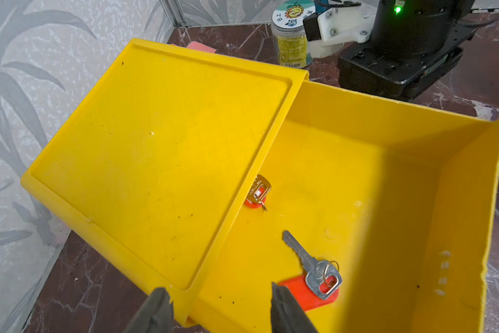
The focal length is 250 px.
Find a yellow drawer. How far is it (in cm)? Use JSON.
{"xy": [461, 245], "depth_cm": 14.5}
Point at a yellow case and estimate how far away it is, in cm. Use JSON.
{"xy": [165, 154], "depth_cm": 19.9}
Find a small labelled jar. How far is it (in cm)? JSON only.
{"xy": [290, 33], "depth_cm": 42.5}
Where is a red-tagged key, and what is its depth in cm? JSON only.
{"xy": [314, 280], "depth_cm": 18.9}
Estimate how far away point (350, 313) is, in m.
0.18
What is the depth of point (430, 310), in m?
0.15
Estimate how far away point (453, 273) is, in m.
0.14
